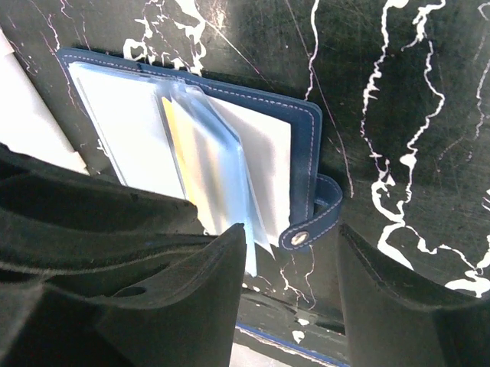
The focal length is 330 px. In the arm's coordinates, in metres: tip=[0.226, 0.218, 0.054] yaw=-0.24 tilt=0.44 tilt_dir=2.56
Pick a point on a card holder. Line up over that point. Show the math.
Card holder: pixel (314, 189)
Going straight down, the gripper lands at: (316, 182)
Offset right in the image ≈ -0.002 m
Offset up in the image ≈ -0.006 m
Image right, in the arm's axes = (cos(yaw), sin(yaw)) = (cos(-0.24), sin(-0.24)) = (0.971, -0.238)
Image up, in the arm's axes = (-sin(yaw), cos(yaw)) = (0.238, 0.971)
Move = offset right · image right + offset up · image up = -0.002 · (0.971, -0.238) + (-0.006) · (0.238, 0.971) = (-0.003, -0.005) m
New position = tip + move = (0.226, 0.218) + (-0.003, -0.005) = (0.223, 0.213) m
Length of the move = √((-0.003)² + (-0.005)²) = 0.006 m
Lined up before moving (within 0.02 m)? 0.006 < 0.02, so yes
